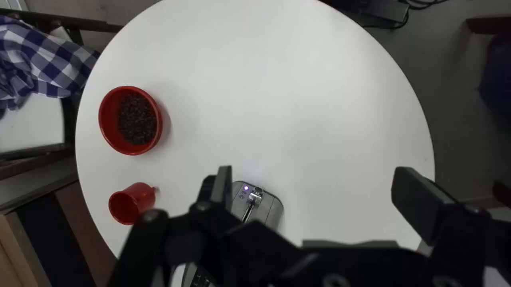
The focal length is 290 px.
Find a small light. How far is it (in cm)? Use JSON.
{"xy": [245, 188], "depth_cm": 67.6}
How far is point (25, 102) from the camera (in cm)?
115.7
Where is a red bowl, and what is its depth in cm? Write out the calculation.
Pixel: (106, 120)
Opposite edges: (130, 86), (130, 155)
Size in pixels = 155 - 86 = 69 px
Actual size ≈ 16.8 cm
Depth = focal length * actual size / size in pixels = 290 * 16.8 / 69 = 70.6 cm
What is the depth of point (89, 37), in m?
1.668
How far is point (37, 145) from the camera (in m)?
1.185
